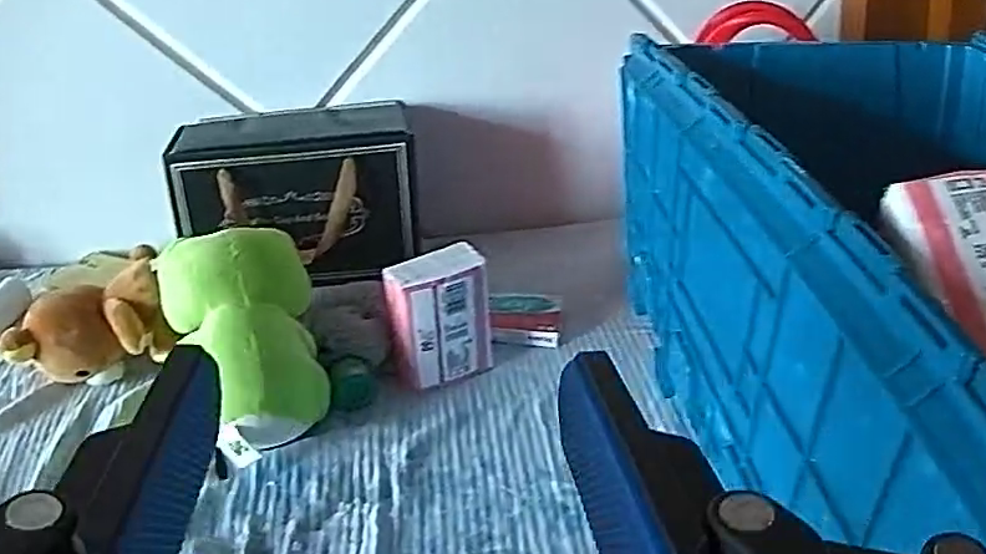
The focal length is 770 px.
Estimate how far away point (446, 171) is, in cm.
98.3
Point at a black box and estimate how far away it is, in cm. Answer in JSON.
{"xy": [275, 159], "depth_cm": 82.9}
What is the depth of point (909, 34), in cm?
82.5
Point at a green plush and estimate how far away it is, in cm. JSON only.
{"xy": [234, 289], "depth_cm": 65.1}
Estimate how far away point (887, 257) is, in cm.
25.7
